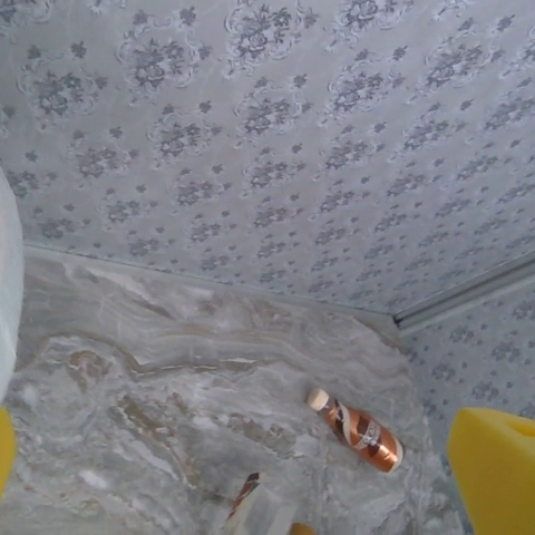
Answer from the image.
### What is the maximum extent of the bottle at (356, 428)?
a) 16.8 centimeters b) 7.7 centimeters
a) 16.8 centimeters

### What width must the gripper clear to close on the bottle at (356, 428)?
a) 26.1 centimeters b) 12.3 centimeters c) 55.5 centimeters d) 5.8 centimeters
d) 5.8 centimeters

